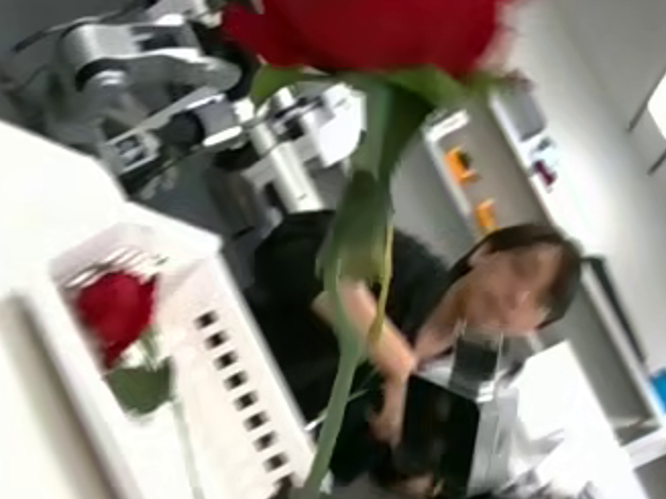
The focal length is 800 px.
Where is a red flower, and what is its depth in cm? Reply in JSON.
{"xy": [113, 308], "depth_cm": 71.5}
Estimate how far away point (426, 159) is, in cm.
588.5
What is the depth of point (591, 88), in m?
5.686
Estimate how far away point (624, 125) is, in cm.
565.5
